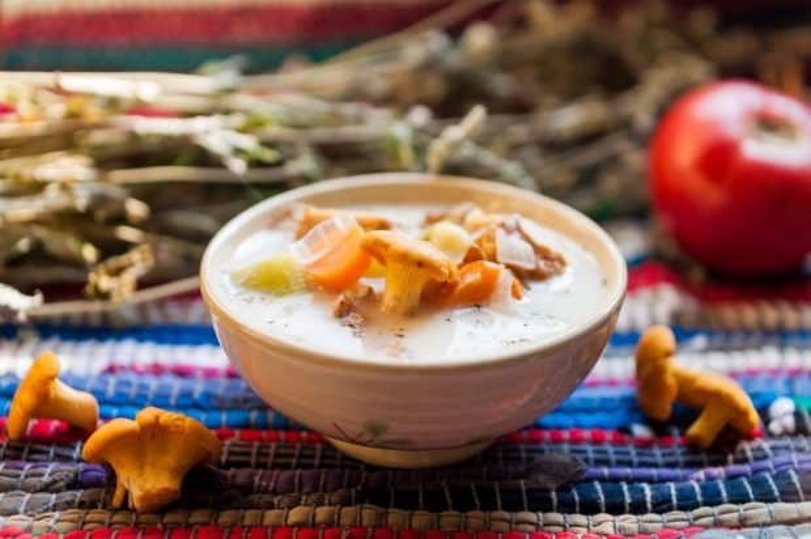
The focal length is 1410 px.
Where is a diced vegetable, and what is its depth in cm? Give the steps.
Location: (334, 253)
Endpoints: (323, 221), (344, 288)
Size in the image = √((344 - 323)² + (288 - 221)²) = 70 px
Physical size ≈ 2.1 cm
Depth = focal length × physical size / size in the image = 1410 × 2.1 / 70 = 42.3 cm
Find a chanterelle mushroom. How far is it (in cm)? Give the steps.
Location: (152, 455)
Endpoints: (85, 459), (219, 442)
Size in the image = √((219 - 85)² + (459 - 442)²) = 135 px
Physical size ≈ 3.9 cm
Depth = focal length × physical size / size in the image = 1410 × 3.9 / 135 = 40.7 cm
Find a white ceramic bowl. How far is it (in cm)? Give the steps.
Location: (421, 386)
Endpoints: (221, 343), (606, 339)
Size in the image = √((606 - 221)² + (343 - 339)²) = 385 px
Physical size ≈ 10.9 cm
Depth = focal length × physical size / size in the image = 1410 × 10.9 / 385 = 39.9 cm
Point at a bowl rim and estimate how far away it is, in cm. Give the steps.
Location: (412, 365)
Endpoints: (200, 271), (624, 283)
Size in the image = √((624 - 200)² + (283 - 271)²) = 424 px
Physical size ≈ 12.3 cm
Depth = focal length × physical size / size in the image = 1410 × 12.3 / 424 = 40.9 cm
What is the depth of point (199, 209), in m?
0.558
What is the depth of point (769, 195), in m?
0.567
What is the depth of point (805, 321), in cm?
54.4
